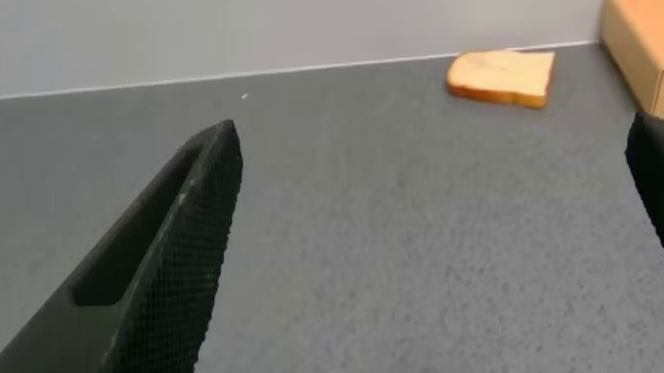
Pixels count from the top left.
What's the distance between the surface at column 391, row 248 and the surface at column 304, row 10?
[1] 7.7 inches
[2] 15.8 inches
2
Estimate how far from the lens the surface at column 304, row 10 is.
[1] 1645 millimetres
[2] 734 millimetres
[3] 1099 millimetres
2
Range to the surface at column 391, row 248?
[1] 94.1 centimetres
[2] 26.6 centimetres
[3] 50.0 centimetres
3
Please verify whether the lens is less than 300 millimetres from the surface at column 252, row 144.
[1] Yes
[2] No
2
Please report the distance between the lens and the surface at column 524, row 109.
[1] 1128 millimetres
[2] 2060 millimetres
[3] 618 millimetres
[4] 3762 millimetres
3
